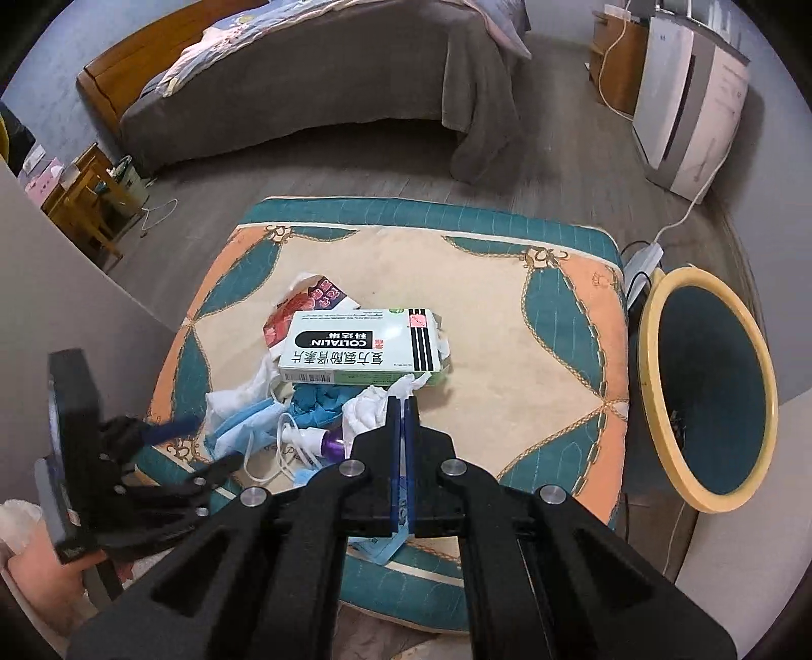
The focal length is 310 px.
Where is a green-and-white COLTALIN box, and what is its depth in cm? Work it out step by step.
Position in the image: (363, 353)
Edge pixels: (284, 348), (443, 347)
Apparent span = √((443 - 284)² + (348 - 347)²) = 159 px
Real span ≈ 13.0 cm
Depth = focal length × real span / apparent span = 310 × 13.0 / 159 = 25.3 cm
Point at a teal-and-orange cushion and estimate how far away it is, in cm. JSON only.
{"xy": [508, 305], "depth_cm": 28.4}
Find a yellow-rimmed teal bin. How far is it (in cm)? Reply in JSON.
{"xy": [655, 406], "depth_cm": 17.6}
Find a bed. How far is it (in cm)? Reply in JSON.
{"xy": [305, 87], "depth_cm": 64.5}
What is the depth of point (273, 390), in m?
0.277
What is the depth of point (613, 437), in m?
0.207
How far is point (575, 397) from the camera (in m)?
0.230
